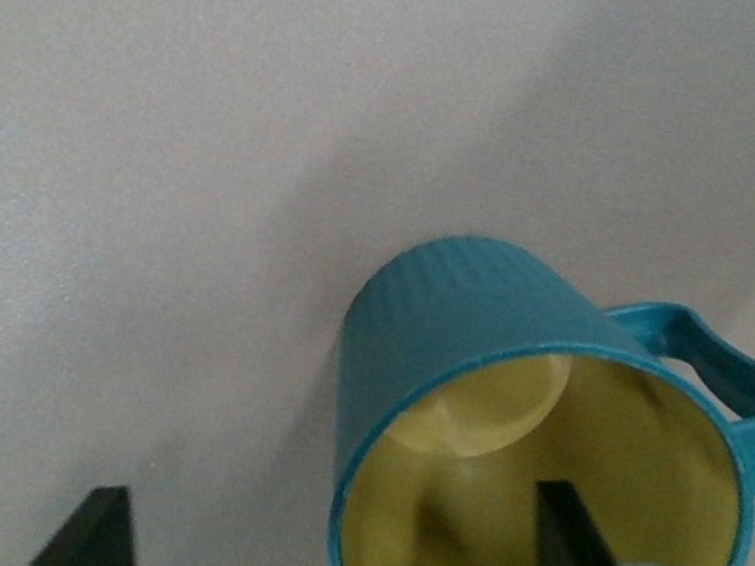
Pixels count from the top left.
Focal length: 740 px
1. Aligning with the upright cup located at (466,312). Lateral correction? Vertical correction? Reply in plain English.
In the plane perpendicular to the gripper's axis, the tool must move to align with the upright cup located at (466,312) by 2.8 centimeters right and 4.2 centimeters up.
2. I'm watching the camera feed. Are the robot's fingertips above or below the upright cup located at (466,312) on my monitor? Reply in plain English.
In the camera image, the robot's fingertips are below the upright cup located at (466,312).
